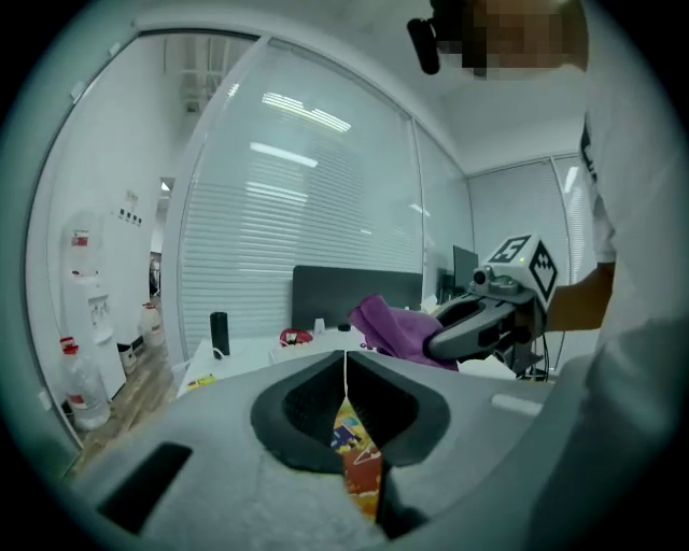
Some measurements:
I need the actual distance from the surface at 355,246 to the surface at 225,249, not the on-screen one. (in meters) Straight line: 0.541 m.
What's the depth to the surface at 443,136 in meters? 1.408 m, roughly.
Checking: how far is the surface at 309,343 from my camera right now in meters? About 0.413 m from the camera.
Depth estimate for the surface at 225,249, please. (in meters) It's 0.467 m away.
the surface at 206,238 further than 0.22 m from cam Yes.
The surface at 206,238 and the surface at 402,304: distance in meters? Straight line: 0.981 m.
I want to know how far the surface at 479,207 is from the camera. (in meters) 1.716 m or so.
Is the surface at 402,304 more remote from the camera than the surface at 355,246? Yes.
